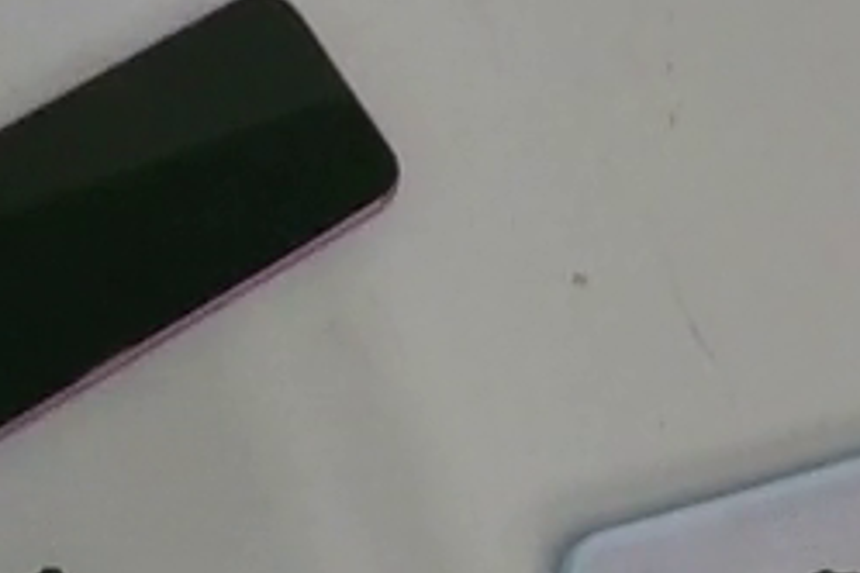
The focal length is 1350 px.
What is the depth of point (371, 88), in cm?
38.0
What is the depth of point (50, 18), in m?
0.37
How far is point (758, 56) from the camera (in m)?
0.40
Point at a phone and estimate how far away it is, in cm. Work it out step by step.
Pixel: (29, 264)
Endpoints: (42, 108), (170, 333)
Size in the image = sqrt((170 - 42)**2 + (333 - 108)**2) = 259 px
Real size ~ 7.1 cm
Depth = focal length * real size / size in the image = 1350 * 7.1 / 259 = 37.0 cm
